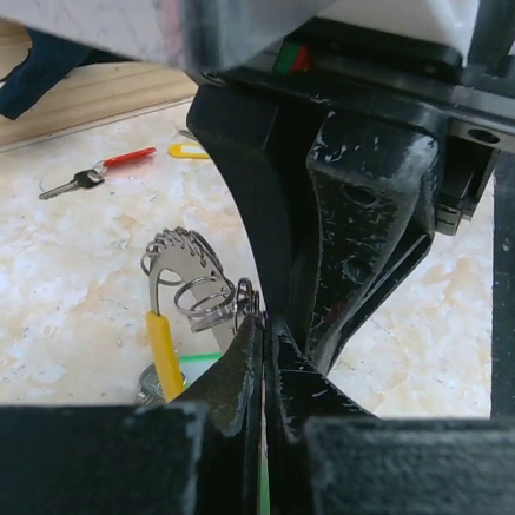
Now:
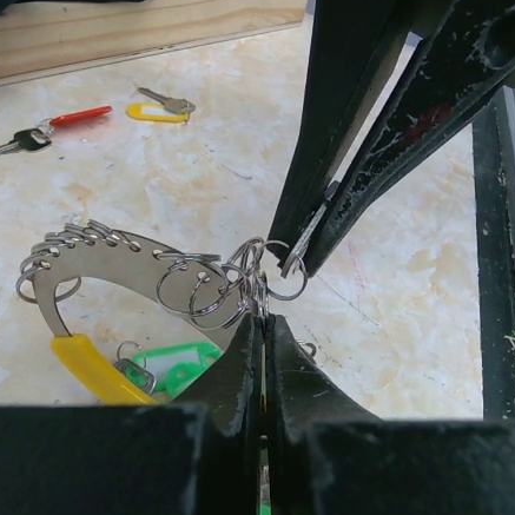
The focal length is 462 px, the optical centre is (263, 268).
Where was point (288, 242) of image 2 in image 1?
moved
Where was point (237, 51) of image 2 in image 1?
hidden
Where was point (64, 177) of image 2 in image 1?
[114, 209]
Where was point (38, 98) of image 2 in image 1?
[94, 144]
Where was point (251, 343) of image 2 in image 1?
on the gripper
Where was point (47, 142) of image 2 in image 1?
[101, 180]
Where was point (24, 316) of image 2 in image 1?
[79, 324]
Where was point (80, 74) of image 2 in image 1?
[130, 122]
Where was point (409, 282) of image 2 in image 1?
[423, 294]
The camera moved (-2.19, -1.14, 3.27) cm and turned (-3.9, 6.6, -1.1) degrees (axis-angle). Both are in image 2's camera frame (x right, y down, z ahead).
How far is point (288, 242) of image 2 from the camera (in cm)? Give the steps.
In image 1: it moved, so can't triangulate
Depth: about 12.6 cm
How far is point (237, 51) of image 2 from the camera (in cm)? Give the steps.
In image 1: hidden, so can't triangulate
Depth: about 47.7 cm
